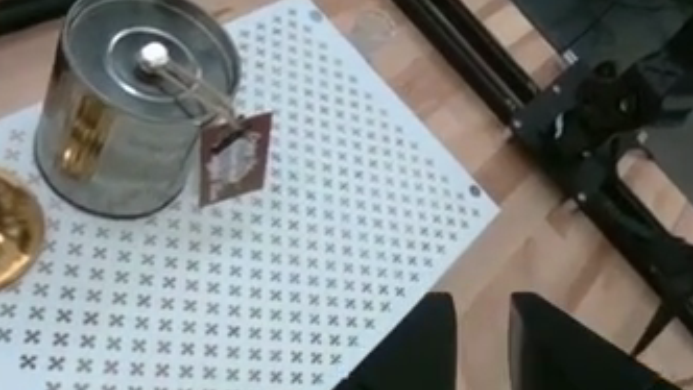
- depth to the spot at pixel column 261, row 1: 69.5 centimeters
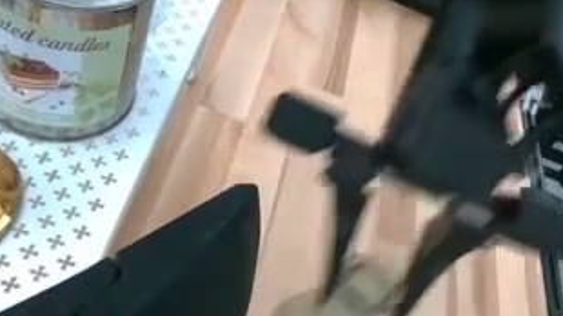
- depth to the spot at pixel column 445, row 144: 29.2 centimeters
